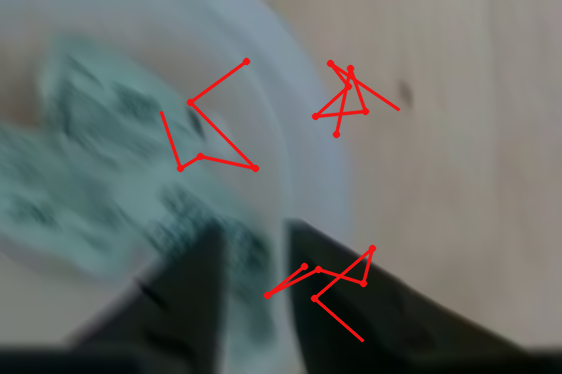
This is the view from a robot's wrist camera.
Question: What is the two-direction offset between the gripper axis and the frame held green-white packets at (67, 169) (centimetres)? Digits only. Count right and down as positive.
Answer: -4, -1

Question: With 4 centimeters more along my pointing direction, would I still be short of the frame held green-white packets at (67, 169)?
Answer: no

